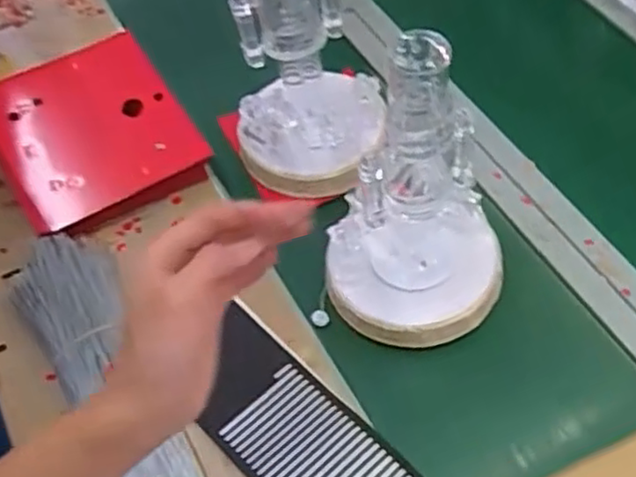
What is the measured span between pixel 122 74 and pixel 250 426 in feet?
1.720

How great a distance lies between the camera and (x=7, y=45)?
1.231 m

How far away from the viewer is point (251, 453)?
697 mm

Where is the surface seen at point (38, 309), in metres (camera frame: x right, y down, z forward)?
(-0.313, 0.087, 0.805)

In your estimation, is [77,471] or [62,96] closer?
[77,471]

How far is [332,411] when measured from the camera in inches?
28.00

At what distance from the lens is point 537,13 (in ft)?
3.948

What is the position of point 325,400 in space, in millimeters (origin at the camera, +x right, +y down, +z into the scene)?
(11, 182, 720)

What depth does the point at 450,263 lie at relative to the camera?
76.5 cm

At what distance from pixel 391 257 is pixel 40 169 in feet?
1.529

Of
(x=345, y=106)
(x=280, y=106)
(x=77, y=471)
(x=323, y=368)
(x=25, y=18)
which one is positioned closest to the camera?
(x=77, y=471)

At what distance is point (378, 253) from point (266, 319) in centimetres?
15.4

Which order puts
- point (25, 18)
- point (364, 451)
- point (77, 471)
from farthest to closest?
1. point (25, 18)
2. point (364, 451)
3. point (77, 471)

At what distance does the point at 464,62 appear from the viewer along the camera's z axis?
4.405 feet

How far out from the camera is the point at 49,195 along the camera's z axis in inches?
36.50

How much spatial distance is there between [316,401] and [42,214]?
460 mm

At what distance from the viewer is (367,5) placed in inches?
47.31

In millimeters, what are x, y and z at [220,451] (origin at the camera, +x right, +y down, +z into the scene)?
(-102, 230, 700)

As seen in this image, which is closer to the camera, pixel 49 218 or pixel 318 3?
pixel 318 3

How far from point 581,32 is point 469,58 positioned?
25.4 cm

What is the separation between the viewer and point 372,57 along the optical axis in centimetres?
124.7

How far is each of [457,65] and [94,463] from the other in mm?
1177
